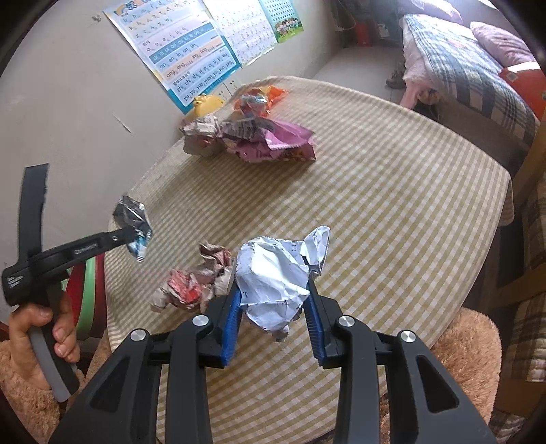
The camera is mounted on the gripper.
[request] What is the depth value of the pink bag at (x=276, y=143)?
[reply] Looks like 0.194 m.
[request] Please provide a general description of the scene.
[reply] Several crumpled, shiny wrappers lie on a striped surface, and a silver one is positioned at the black jaws in the foreground. Another black gripper reaches in from the left with a small crumpled piece at its jaws. Printed sheets hang on the wall, and checked fabric is visible in the background.
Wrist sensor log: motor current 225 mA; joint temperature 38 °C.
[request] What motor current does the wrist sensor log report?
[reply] 225 mA.
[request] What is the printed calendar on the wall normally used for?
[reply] Keeping track of dates.
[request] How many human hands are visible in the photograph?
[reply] One human hand is visible.
